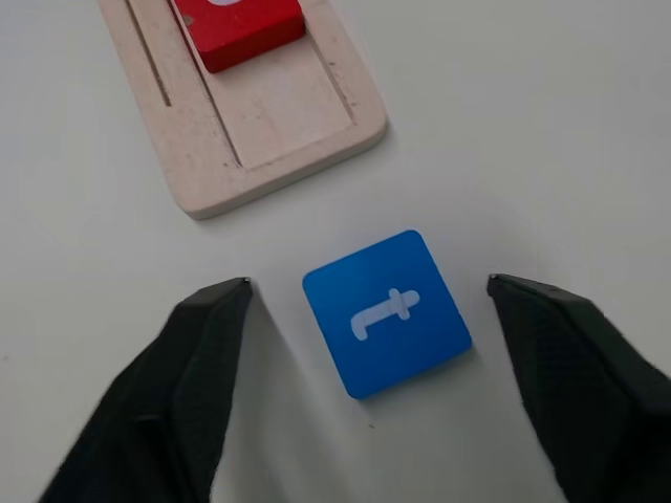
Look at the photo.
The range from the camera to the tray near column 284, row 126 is 11.4 cm.
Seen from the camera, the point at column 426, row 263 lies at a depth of 10.0 cm.
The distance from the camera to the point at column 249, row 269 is 10.7 cm.
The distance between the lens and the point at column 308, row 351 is 10.1 cm.
